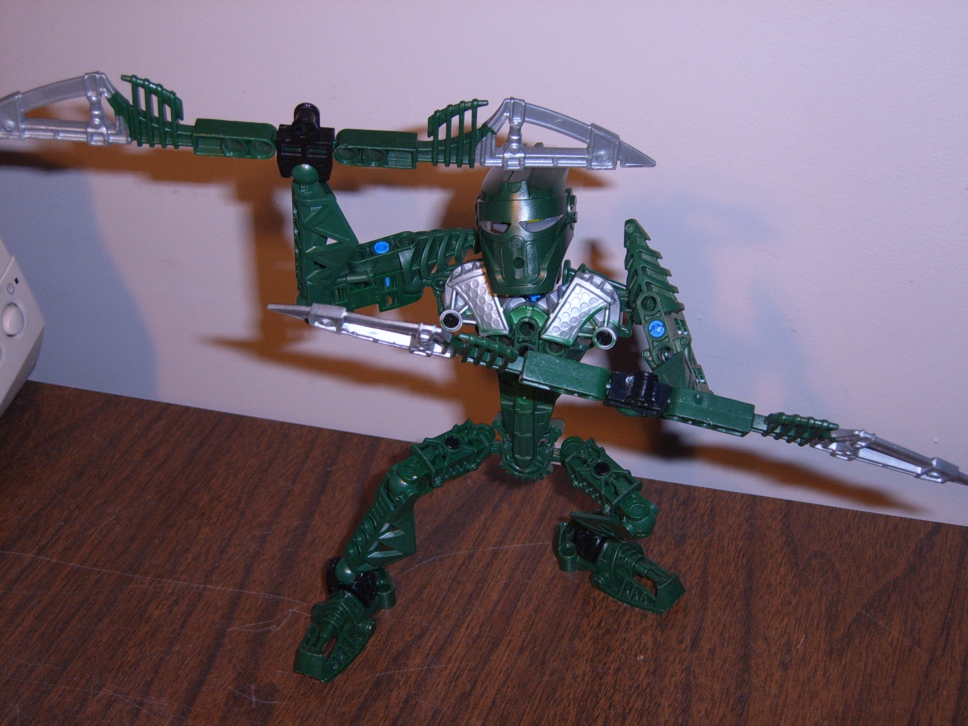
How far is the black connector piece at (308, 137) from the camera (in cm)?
44.6
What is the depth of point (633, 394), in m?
0.417
